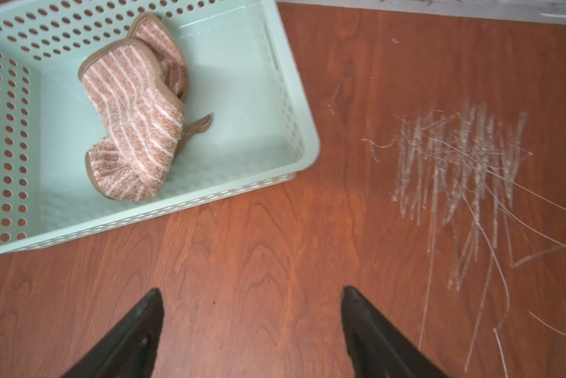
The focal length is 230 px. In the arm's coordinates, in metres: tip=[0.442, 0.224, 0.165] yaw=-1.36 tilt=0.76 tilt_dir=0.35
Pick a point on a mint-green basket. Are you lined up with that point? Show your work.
Mint-green basket: at (23, 201)
Spot straight below the gripper: (276, 270)
Gap right in the picture ≈ -0.298 m
Gap up in the picture ≈ 0.067 m
Picture right, in the arm's axes = (cos(yaw), sin(yaw)) = (cos(-1.36), sin(-1.36)) = (0.209, -0.978)
Picture up, in the arm's axes = (-sin(yaw), cos(yaw)) = (0.978, 0.209)
Move = gap right × picture right + gap up × picture up = -0.298 × (0.209, -0.978) + 0.067 × (0.978, 0.209) = (0.003, 0.305) m
Goal = tip + move = (0.442, 0.224) + (0.003, 0.305) = (0.445, 0.529) m
Distance to move = √(0.003² + 0.305²) = 0.305 m
Lined up (within 0.02 m)? 0.305 ≥ 0.02, so no
